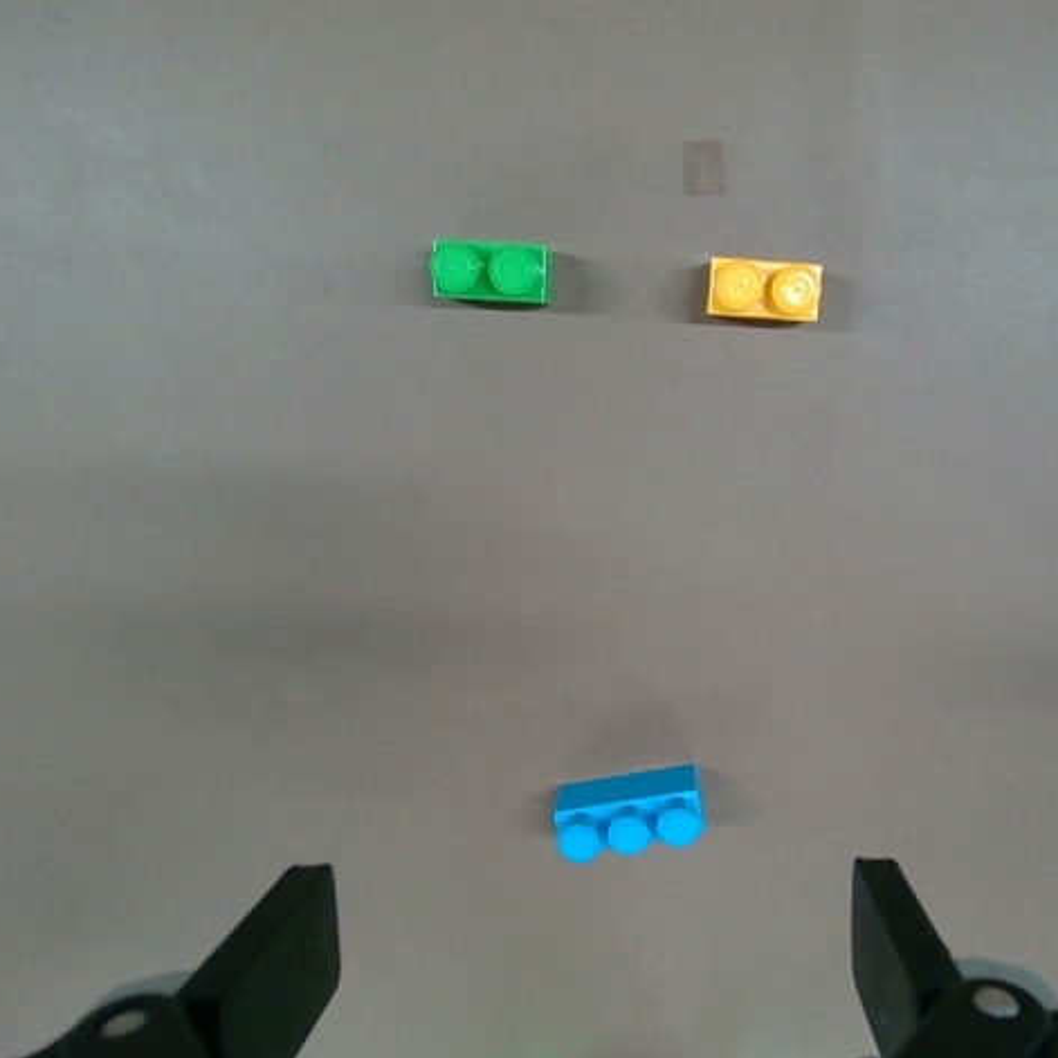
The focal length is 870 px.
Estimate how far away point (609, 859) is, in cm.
60.7
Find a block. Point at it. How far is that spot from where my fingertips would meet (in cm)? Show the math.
Where the fingertips would meet: at (599, 877), depth ≈ 16.4 cm
Block: at (625, 814), depth ≈ 55.5 cm
Ahead = object depth − fingertip depth = 55.5 − 16.4 = 39.1 cm
Right of the fingertips ≈ -0.8 cm
Down from the fingertips ≈ 10.7 cm
Total distance = √(ahead² + right² + down²) = √(39.1² + (-0.8)² + 10.7²) = 40.5 cm
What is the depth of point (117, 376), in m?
0.529
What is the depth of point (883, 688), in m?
0.578
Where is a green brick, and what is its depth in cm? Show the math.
Pixel: (479, 270)
Opposite edges: (432, 267), (550, 276)
Size in the image = √((550 − 432)² + (276 − 267)²) = 118 px
Physical size ≈ 6.4 cm
Depth = focal length × physical size ÷ size in the image = 870 × 6.4 ÷ 118 = 47.2 cm
